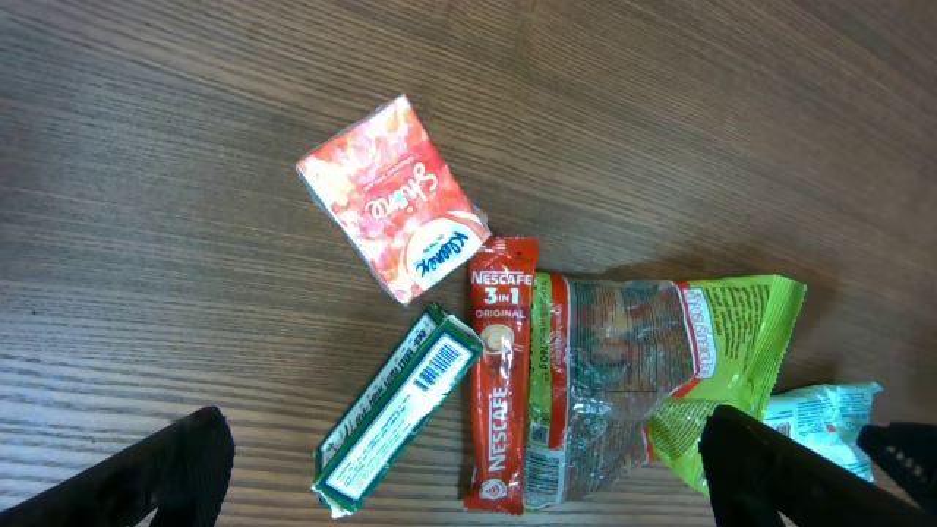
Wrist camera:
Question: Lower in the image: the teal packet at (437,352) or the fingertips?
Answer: The fingertips.

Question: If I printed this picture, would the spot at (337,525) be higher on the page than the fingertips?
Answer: No.

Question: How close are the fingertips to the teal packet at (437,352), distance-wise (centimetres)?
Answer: Around 11.6 cm.

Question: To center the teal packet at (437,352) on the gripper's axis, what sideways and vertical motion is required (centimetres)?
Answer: Left by 1.4 cm, then down by 5.5 cm.

